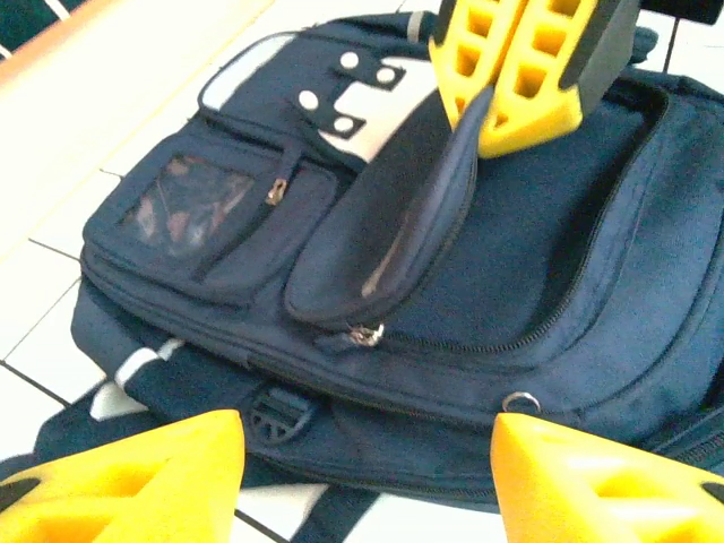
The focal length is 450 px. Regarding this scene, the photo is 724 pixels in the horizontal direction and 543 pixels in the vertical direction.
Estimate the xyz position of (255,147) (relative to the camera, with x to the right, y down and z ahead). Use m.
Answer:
(-0.077, -0.093, 0.327)

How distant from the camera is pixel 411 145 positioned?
285 mm

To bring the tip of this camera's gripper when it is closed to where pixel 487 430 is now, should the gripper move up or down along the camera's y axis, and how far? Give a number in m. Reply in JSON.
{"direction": "down", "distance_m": 0.030}

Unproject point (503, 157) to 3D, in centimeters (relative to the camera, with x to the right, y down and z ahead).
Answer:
(8.2, -6.6, 25.3)

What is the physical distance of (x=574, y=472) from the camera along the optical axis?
2.67 inches

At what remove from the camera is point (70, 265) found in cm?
39.6

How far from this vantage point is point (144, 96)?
0.533 meters

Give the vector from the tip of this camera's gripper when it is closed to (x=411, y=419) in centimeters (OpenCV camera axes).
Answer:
(2.3, 3.3, 11.5)

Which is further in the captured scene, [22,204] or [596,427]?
[22,204]

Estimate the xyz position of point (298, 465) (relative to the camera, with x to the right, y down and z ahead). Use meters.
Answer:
(-0.030, 0.092, 0.215)

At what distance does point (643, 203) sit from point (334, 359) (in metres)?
0.158

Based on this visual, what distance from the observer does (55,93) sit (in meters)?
0.454

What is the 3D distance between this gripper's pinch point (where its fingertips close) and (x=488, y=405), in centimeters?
10.2

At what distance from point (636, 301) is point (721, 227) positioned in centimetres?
5.8

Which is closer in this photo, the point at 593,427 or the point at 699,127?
the point at 593,427

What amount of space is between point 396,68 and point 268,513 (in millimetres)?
316

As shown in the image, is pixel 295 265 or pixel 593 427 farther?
pixel 295 265

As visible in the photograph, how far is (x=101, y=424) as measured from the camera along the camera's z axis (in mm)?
268

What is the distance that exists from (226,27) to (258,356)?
551 millimetres

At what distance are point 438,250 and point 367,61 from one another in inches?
10.36

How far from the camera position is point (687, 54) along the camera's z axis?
0.397 meters

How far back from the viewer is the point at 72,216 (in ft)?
1.445

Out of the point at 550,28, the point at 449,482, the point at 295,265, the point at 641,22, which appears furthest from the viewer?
the point at 641,22

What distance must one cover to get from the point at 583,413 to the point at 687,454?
0.040m

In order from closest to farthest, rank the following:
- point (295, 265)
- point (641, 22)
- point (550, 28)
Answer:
point (550, 28) < point (295, 265) < point (641, 22)

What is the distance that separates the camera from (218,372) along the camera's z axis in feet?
0.826

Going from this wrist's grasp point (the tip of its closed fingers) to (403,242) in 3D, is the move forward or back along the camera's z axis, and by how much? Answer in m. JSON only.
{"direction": "forward", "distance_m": 0.059}
